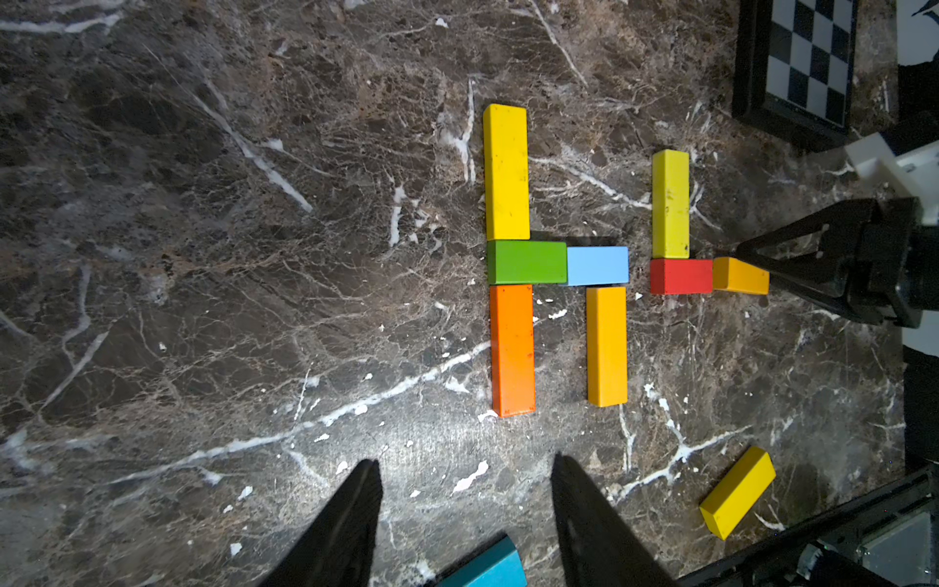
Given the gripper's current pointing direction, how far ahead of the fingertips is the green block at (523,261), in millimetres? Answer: About 160 millimetres
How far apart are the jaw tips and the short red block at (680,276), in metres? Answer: About 0.283 metres
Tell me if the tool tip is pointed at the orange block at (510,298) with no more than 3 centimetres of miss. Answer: No
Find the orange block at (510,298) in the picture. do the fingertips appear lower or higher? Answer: Lower
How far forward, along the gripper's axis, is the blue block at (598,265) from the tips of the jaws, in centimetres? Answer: About 18.0 centimetres
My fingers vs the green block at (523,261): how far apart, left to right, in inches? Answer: Right: 1.8 inches
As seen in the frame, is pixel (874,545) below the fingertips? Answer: Yes
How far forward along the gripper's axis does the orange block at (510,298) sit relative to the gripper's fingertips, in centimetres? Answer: About 14.6 centimetres
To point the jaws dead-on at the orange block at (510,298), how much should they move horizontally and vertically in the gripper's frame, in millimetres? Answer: Right: 35 millimetres, down: 28 millimetres
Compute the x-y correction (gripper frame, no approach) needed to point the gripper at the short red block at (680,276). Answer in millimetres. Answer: Right: 194 millimetres, down: 37 millimetres
